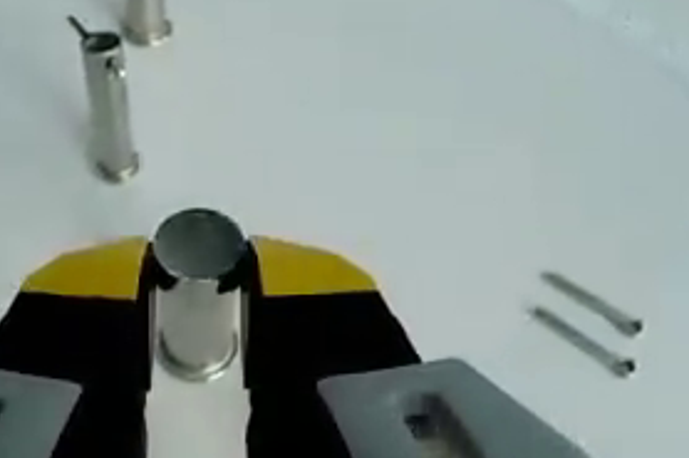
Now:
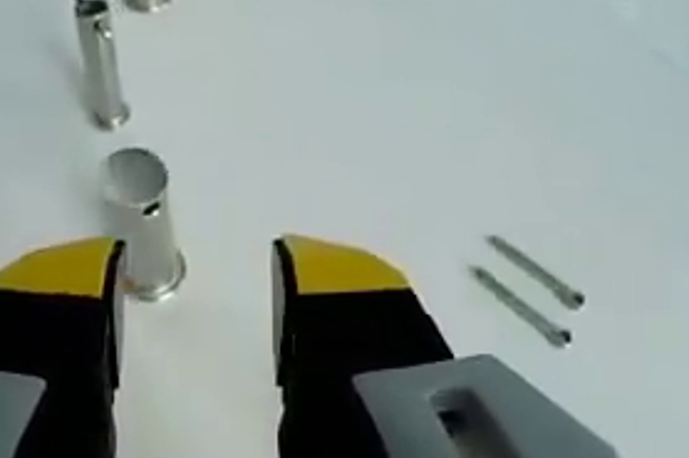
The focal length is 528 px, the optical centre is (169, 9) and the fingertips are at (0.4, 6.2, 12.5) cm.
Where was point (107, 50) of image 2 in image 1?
[119, 92]
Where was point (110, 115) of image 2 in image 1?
[119, 166]
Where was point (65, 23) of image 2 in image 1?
[69, 59]
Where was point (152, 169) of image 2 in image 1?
[224, 235]
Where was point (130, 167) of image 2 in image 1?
[192, 233]
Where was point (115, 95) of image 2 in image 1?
[125, 143]
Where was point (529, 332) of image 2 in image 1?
[591, 365]
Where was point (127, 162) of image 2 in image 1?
[188, 228]
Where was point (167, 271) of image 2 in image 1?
[220, 349]
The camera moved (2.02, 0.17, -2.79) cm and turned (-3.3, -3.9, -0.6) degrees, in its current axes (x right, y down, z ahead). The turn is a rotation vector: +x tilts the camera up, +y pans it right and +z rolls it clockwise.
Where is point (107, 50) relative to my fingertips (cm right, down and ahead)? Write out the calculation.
Same point in image 1: (119, 92)
Lens distortion: small
With the camera's turn undone = (119, 92) rotated by (3.3, 3.9, 0.6) degrees = (155, 60)
Parallax in x = 155 − 107 = 48 px
Pixels from centre = 155 − 169 = -14 px
Depth = (focal length × move right − pixels from centre × move ahead) ÷ parallax = (528 × 2.02 − (-14) × (-2.79)) ÷ 48 = (1066.56 − 39.06) ÷ 48 = 1027.5 ÷ 48 = 21.4 cm
Right of the camera = (x − centre x) × depth ÷ focal length = (107 − 169) × 21.4 ÷ 528 = -2.5 cm
Down from the camera = (y − centre y) × depth ÷ focal length = (50 − 9) × 21.4 ÷ 528 = 1.7 cm
Offset = (right, down, depth) − fingertips = (-2.5, 1.7, 21.4) − (0.4, 6.2, 12.5) = (-2.9, -4.5, 8.9) cm
Would the fingertips close on that exact spot? no
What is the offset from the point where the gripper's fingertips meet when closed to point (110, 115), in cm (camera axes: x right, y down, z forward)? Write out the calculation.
Same point in image 1: (119, 166)
Lens distortion: small
With the camera's turn undone = (119, 166) rotated by (3.3, 3.9, 0.6) degrees = (154, 133)
Parallax in x = 154 − 110 = 44 px
Pixels from centre = 154 − 169 = -15 px
Depth = (focal length × move right − pixels from centre × move ahead) ÷ parallax = (528 × 2.02 − (-15) × (-2.79)) ÷ 44 = (1066.56 − 41.85) ÷ 44 = 1024.71 ÷ 44 = 23.3 cm
Right of the camera = (x − centre x) × depth ÷ focal length = (110 − 169) × 23.3 ÷ 528 = -2.6 cm
Down from the camera = (y − centre y) × depth ÷ focal length = (115 − 9) × 23.3 ÷ 528 = 4.7 cm
Offset = (right, down, depth) − fingertips = (-2.6, 4.7, 23.3) − (0.4, 6.2, 12.5) = (-3.0, -1.5, 10.8) cm
Would the fingertips close on that exact spot? no
